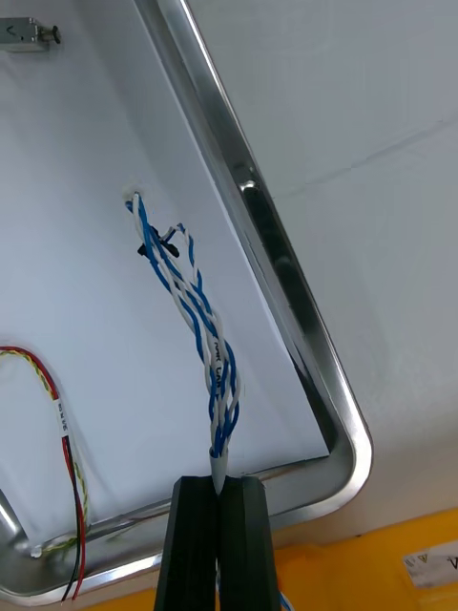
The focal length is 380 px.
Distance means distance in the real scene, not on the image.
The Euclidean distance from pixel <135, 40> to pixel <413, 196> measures 15.5 cm.
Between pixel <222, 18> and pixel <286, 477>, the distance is 24.4 cm.
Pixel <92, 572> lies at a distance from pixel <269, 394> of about 15.6 cm.
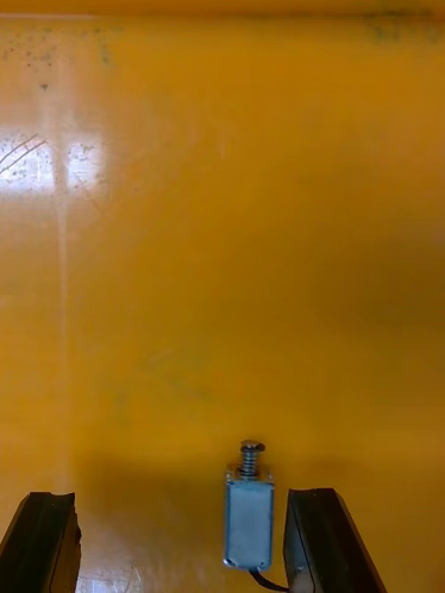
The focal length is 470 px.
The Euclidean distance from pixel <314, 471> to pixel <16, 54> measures 12.3 cm.
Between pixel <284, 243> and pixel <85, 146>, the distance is 5.2 cm.
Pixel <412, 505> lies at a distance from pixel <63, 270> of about 10.5 cm.
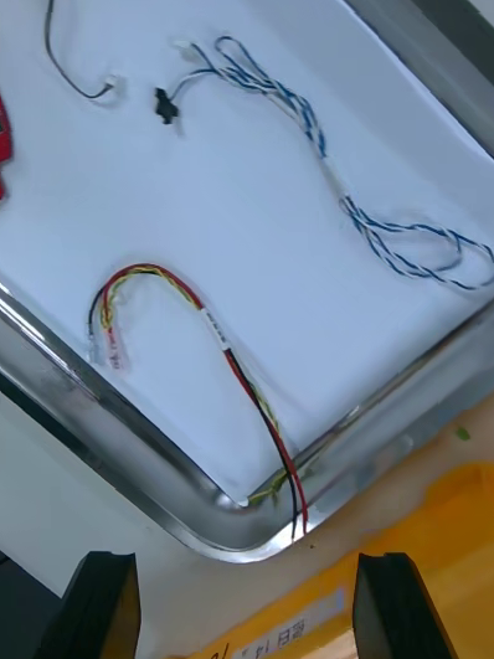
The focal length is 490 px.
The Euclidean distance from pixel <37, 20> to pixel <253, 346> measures 17.8 cm.
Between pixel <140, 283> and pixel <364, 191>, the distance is 11.7 cm.
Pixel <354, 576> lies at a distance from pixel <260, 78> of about 24.3 cm.
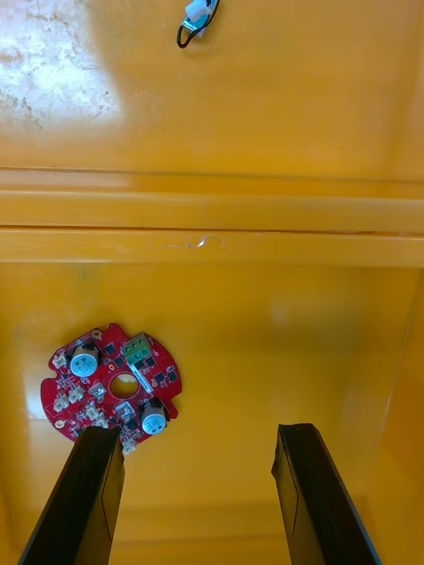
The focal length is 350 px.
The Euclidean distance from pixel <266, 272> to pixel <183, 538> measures 25.1 cm.
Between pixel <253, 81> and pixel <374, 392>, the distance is 23.3 cm.
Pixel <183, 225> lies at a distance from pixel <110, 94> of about 9.5 cm.
